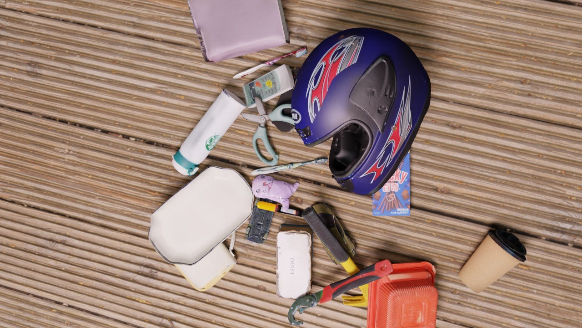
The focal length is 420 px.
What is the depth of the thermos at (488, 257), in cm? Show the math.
Edges: (459, 279), (517, 238)
Real size across the line of sight ~ 15.7 cm
Size in pixels = sqrt((517 - 459)**2 + (279 - 238)**2) = 71 px
Depth = focal length * real size / size in pixels = 420 * 15.7 / 71 = 92.9 cm
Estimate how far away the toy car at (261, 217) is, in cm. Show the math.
Edges: (267, 199), (254, 242)
Real size across the line of sight ~ 11.0 cm
Size in pixels = sqrt((267 - 254)**2 + (242 - 199)**2) = 45 px
Depth = focal length * real size / size in pixels = 420 * 11.0 / 45 = 102.7 cm
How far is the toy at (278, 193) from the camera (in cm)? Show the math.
Edges: (253, 179), (290, 196)
Real size across the line of sight ~ 9.8 cm
Size in pixels = sqrt((290 - 253)**2 + (196 - 179)**2) = 41 px
Depth = focal length * real size / size in pixels = 420 * 9.8 / 41 = 100.4 cm
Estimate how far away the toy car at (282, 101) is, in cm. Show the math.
Edges: (289, 66), (281, 131)
Real size across the line of sight ~ 15.1 cm
Size in pixels = sqrt((289 - 281)**2 + (131 - 66)**2) = 65 px
Depth = focal length * real size / size in pixels = 420 * 15.1 / 65 = 97.6 cm
